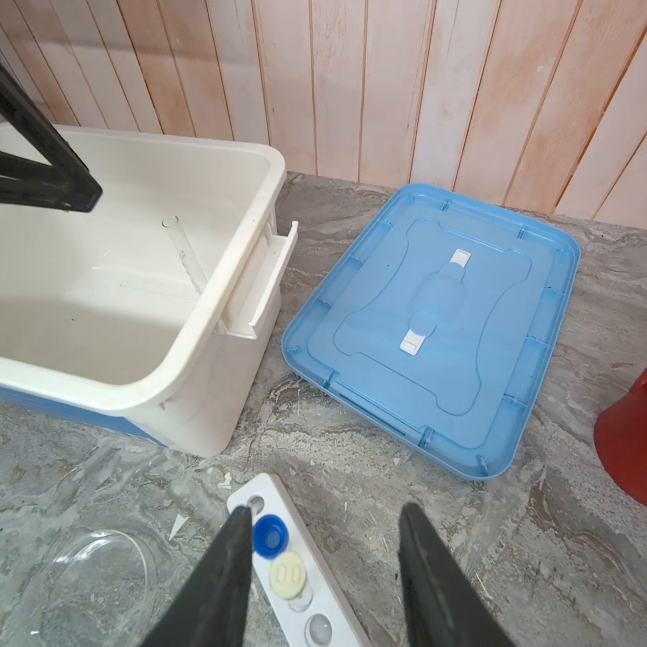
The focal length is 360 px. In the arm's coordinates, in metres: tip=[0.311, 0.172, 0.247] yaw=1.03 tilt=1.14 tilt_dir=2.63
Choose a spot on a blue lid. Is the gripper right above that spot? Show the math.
Blue lid: pixel (423, 333)
Where the gripper would land: (343, 588)
Offset right in the image: about 0.098 m
Offset up in the image: about 0.213 m
Image right, in the arm's axes = (cos(yaw), sin(yaw)) = (cos(1.03), sin(1.03)) = (0.515, 0.857)
Image up, in the arm's axes = (-sin(yaw), cos(yaw)) = (-0.857, 0.515)
Move = offset right * image right + offset up * image up = 0.098 * (0.515, 0.857) + 0.213 * (-0.857, 0.515) = (-0.132, 0.194) m
Target = tip + move = (0.311, 0.172) + (-0.132, 0.194) = (0.179, 0.366) m
Distance to move = sqrt((-0.132)^2 + 0.194^2) = 0.235 m
Lined up (within 0.02 m)? 0.235 >= 0.02, so no
